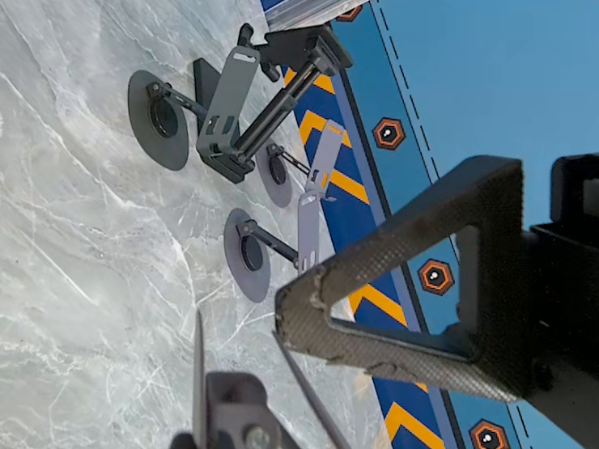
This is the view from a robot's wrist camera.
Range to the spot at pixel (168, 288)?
0.407 m
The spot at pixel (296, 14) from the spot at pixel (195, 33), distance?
0.303 m
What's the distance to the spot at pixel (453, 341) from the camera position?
0.180 m
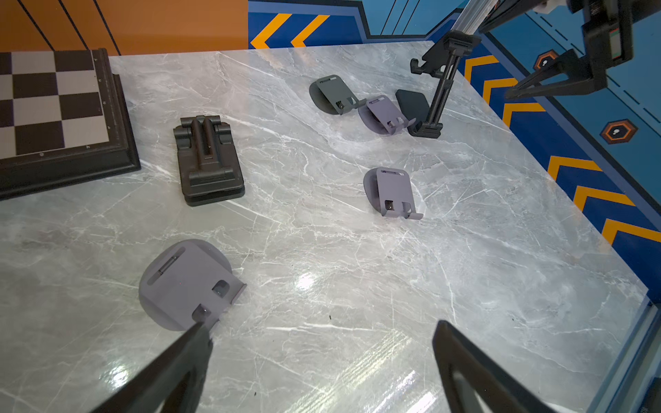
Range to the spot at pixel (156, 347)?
0.214 m
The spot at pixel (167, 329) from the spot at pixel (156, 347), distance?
0.015 m
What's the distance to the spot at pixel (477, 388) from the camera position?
0.074 m
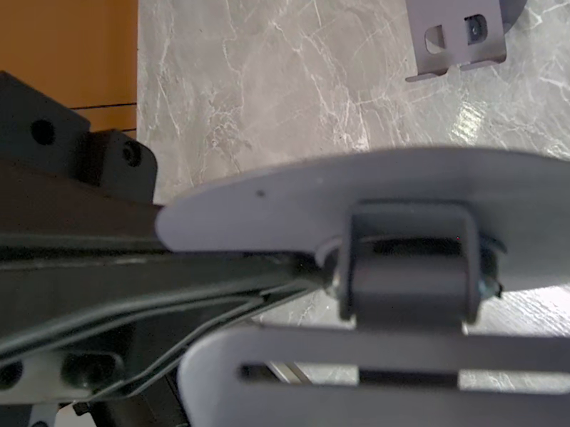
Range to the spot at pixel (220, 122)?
0.491 m
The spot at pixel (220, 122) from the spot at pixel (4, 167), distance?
0.387 m
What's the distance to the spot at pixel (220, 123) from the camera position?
0.491 m
